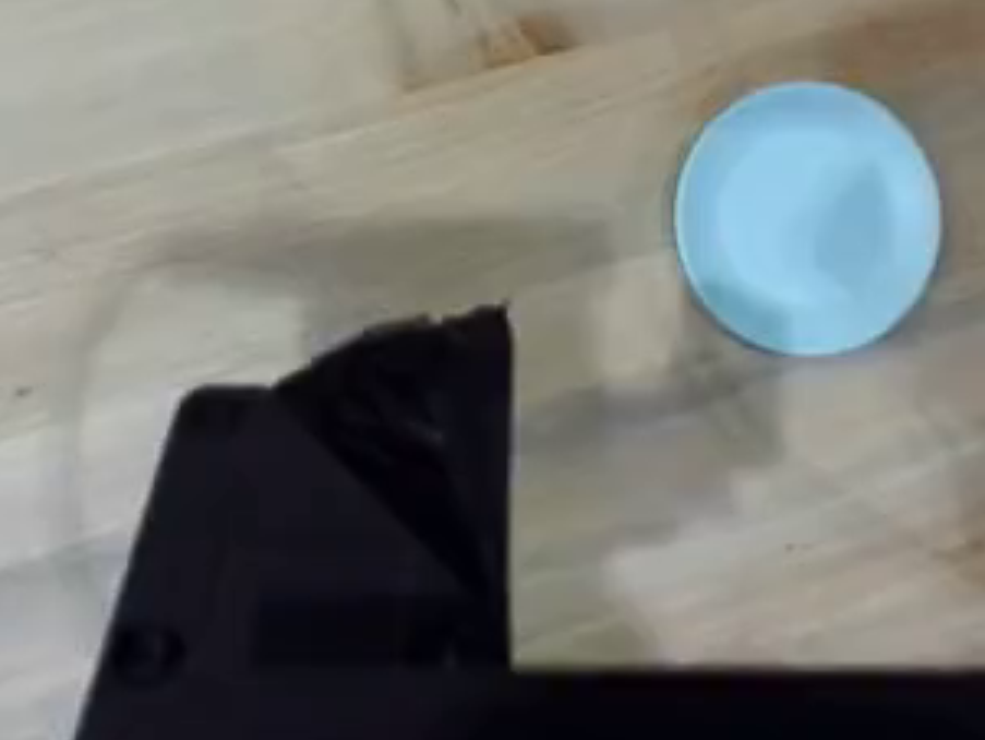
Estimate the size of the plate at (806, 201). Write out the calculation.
Real size: about 11.4 cm
Edge pixels: (808, 83), (808, 355)
Size in pixels = 355 - 83 = 272 px
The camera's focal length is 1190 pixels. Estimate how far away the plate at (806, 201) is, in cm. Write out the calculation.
Depth = focal length * real size / size in pixels = 1190 * 11.4 / 272 = 49.9 cm
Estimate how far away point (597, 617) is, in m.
0.490
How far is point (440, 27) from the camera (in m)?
0.493
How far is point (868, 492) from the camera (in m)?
0.505
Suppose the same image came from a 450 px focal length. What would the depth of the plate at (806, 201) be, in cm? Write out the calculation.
Depth = focal length * real size / size in pixels = 450 * 11.4 / 272 = 18.9 cm
